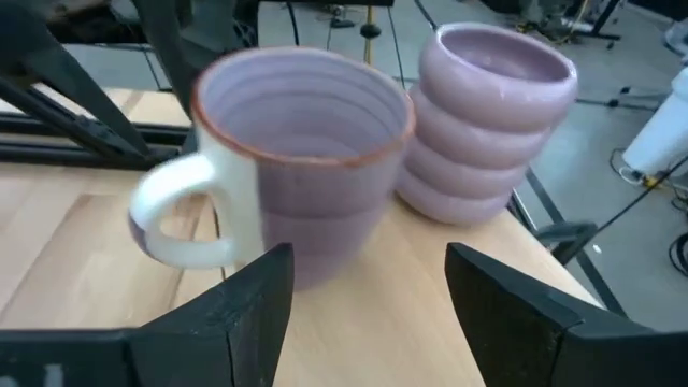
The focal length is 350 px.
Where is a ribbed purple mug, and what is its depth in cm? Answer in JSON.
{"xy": [489, 108], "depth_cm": 17.3}
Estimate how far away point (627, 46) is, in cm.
372.4
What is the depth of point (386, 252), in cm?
21.4
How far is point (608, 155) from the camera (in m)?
2.229
